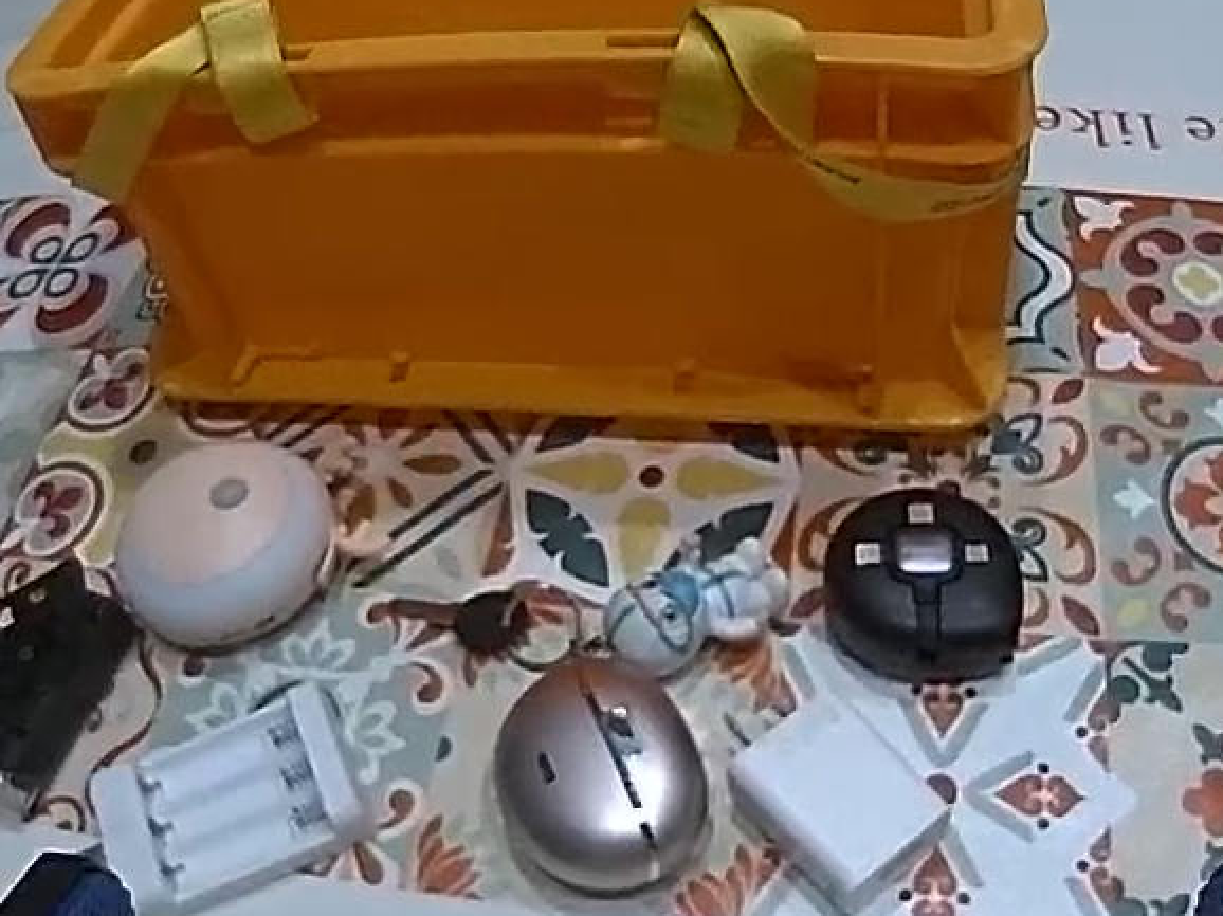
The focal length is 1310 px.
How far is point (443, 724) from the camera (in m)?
0.36
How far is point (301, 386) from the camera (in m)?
0.42
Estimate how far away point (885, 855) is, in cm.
30.2
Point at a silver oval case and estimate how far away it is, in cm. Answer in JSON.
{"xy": [597, 779], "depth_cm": 31.3}
